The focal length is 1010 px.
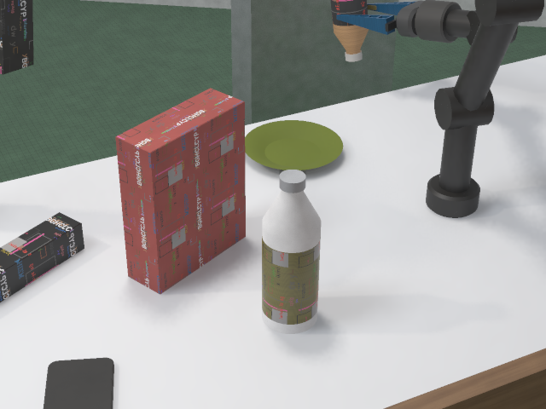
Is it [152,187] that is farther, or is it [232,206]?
[232,206]

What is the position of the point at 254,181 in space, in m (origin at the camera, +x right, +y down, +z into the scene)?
(-0.027, -0.034, 1.505)

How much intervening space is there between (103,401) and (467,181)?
23.92 inches

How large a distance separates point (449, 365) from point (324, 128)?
54.7cm

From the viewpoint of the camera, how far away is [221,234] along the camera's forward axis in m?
1.337

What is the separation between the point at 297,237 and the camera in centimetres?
114.0

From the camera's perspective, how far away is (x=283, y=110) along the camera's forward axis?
289.4 centimetres

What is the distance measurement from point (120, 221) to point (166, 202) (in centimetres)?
21.4

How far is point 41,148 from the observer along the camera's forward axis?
336.9 centimetres

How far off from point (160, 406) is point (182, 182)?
10.87 inches

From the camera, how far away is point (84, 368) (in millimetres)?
1153

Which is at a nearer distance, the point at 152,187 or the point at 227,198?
the point at 152,187

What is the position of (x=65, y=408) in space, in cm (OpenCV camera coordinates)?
(-22.7, 22.3, 110.0)

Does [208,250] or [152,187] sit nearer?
[152,187]

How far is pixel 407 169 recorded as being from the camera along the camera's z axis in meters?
1.537

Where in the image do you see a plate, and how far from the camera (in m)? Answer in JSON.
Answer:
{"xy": [293, 145], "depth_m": 1.589}

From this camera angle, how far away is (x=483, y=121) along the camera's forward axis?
1358 mm

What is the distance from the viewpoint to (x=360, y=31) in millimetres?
1750
